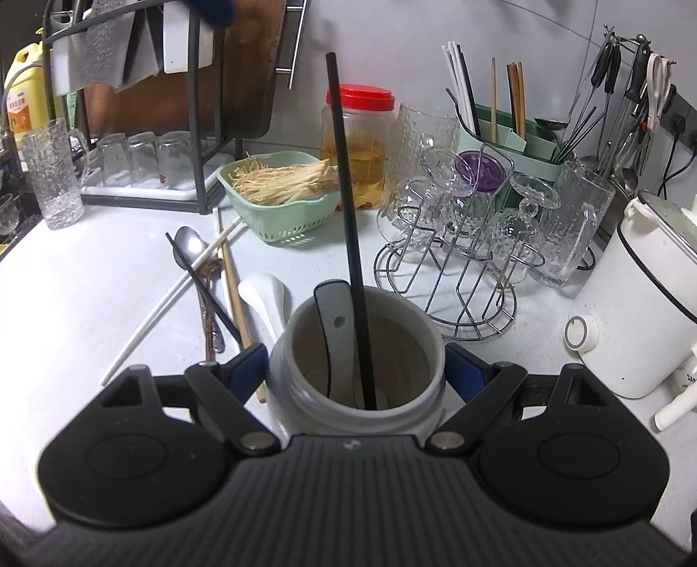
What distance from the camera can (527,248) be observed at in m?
0.310

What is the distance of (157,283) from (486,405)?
33.4cm

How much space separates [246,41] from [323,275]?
0.348 m

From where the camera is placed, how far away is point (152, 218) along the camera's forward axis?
38.4 cm

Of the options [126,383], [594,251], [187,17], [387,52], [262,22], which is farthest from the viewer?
[594,251]

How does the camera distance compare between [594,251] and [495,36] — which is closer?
[495,36]

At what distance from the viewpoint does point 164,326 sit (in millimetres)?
260

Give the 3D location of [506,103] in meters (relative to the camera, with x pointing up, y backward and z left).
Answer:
(0.257, -0.414, -0.240)

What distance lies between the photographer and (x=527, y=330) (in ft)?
1.035

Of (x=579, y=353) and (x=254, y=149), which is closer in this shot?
(x=579, y=353)

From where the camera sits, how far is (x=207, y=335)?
25.9 cm

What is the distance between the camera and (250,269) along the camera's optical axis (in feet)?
1.100

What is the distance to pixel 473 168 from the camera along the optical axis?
0.975 feet

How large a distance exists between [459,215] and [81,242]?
48.6cm

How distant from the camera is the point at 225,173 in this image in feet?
1.234

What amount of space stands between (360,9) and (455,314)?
43.4 centimetres

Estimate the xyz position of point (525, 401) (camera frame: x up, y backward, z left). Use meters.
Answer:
(-0.038, -0.077, -0.050)

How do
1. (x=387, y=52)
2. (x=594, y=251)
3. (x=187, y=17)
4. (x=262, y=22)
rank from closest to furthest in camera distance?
(x=187, y=17) < (x=262, y=22) < (x=387, y=52) < (x=594, y=251)

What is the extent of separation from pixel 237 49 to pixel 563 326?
566 mm

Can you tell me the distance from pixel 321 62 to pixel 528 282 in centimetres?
43.4

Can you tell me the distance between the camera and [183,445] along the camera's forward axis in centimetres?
4.9

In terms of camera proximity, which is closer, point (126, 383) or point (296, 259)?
point (126, 383)

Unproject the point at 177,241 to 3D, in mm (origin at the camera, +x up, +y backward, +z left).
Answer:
(30, -327, 198)
